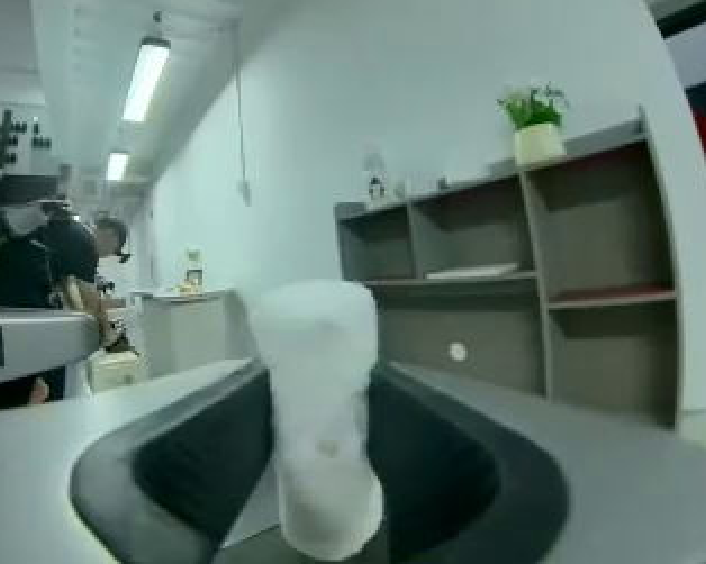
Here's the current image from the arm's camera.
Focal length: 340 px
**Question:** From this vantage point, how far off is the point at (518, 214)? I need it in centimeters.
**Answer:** roughly 76.1 cm

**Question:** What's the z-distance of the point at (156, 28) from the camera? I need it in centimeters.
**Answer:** roughly 164.0 cm

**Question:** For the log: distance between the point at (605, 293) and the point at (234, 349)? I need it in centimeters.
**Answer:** roughly 201.8 cm

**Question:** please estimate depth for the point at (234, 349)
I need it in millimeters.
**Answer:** roughly 2139 mm

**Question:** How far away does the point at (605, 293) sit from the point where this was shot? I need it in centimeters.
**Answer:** roughly 59.6 cm

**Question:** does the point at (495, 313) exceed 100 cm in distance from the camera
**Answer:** no

